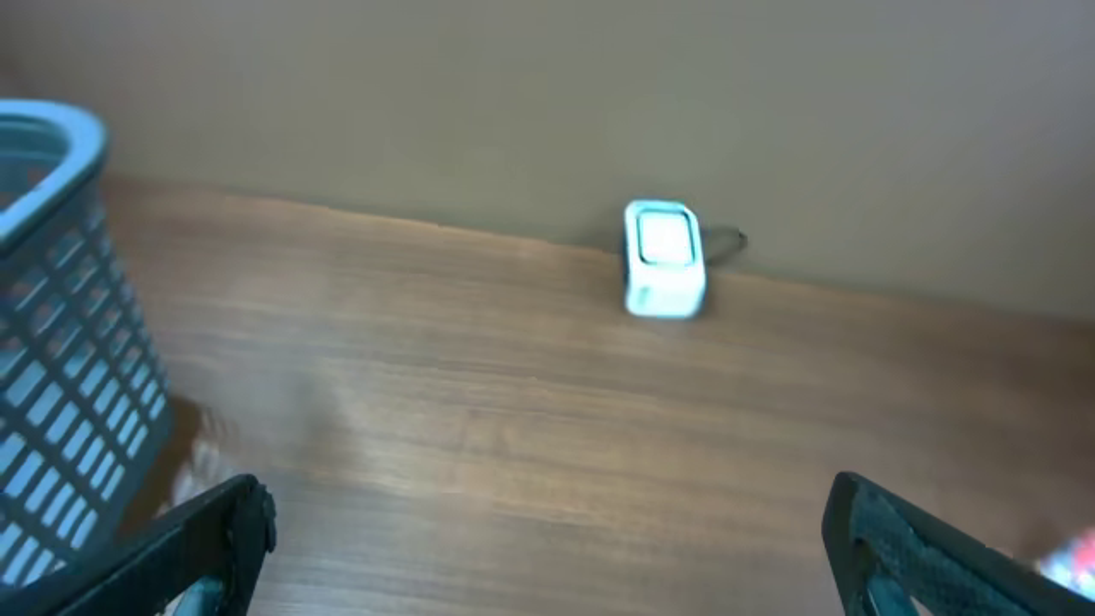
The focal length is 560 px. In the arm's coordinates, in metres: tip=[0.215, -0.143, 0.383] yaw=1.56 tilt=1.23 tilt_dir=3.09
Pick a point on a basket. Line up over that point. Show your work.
Basket: at (86, 420)
Where the gripper would land: below the picture
Error right in the picture ≈ -0.287 m
Error up in the picture ≈ 0.168 m
Picture right, in the arm's axes = (cos(yaw), sin(yaw)) = (cos(1.56), sin(1.56)) = (0.011, 1.000)
Picture up, in the arm's axes = (-sin(yaw), cos(yaw)) = (-1.000, 0.011)
Move = error right · picture right + error up · picture up = -0.287 · (0.011, 1.000) + 0.168 · (-1.000, 0.011) = (-0.171, -0.285) m
Target = tip + move = (0.215, -0.143) + (-0.171, -0.285) = (0.044, -0.428) m
Length of the move = √((-0.171)² + (-0.285)²) = 0.332 m
Lined up before moving (within 0.02 m)? 0.332 ≥ 0.02, so no
